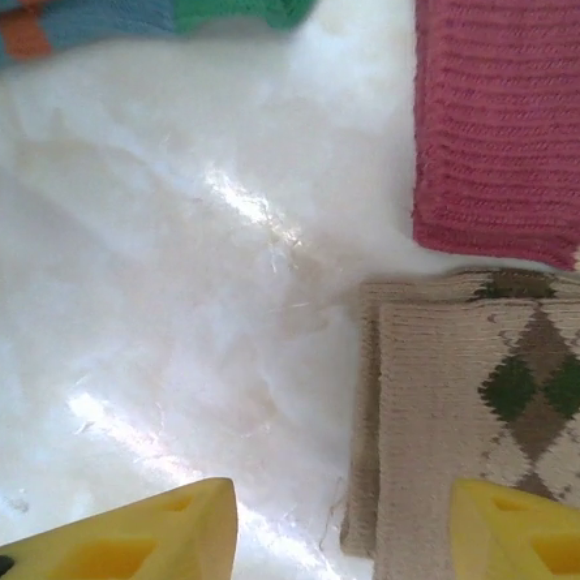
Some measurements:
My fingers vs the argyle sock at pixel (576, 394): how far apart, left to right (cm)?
It comes to 5.5 centimeters to the right.
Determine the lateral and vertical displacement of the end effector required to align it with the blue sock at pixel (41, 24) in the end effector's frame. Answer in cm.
It's 7.1 centimeters to the left and 8.1 centimeters up in the gripper's frame.
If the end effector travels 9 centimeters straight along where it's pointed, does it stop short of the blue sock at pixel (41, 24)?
No.
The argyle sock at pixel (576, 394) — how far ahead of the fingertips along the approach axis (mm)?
31 millimeters or so.
